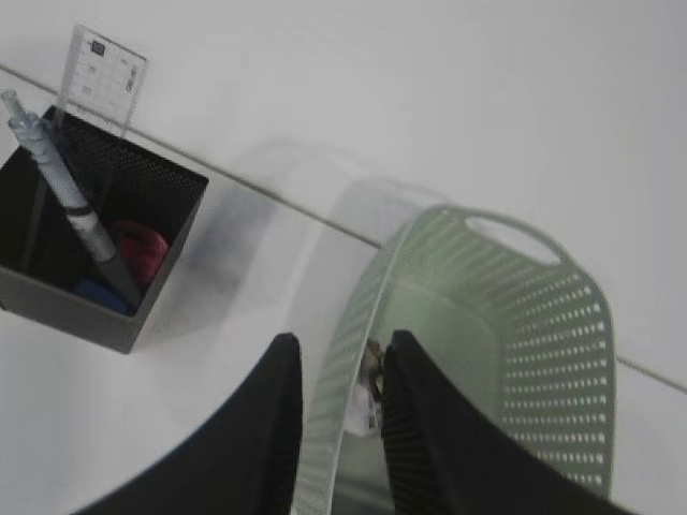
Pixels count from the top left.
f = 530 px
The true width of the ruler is 3.0 centimetres.
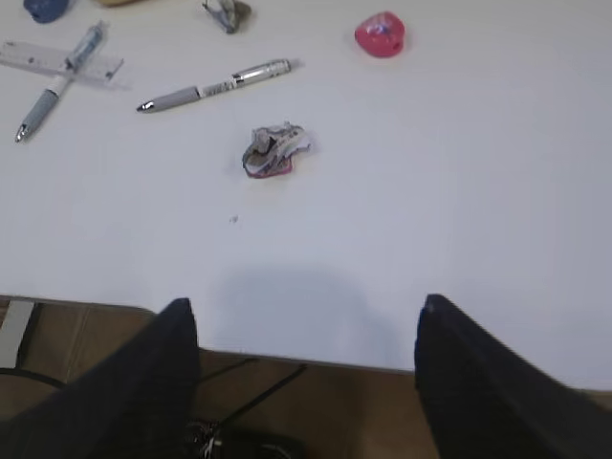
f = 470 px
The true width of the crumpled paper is 3.8 centimetres.
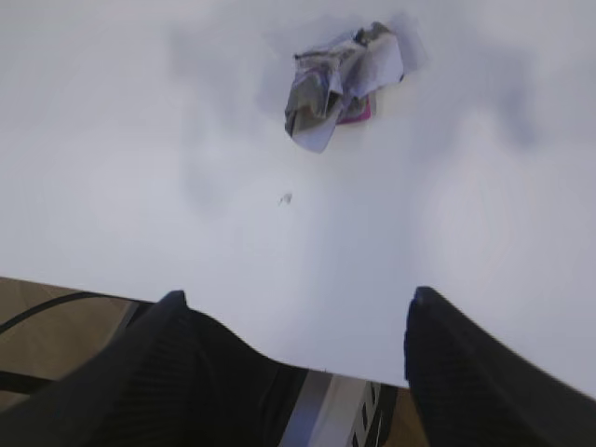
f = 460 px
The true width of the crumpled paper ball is 3.9 centimetres.
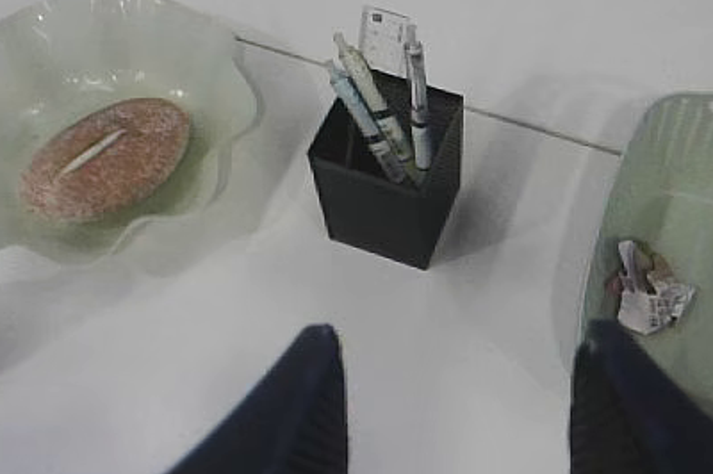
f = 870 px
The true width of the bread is 6.3 centimetres.
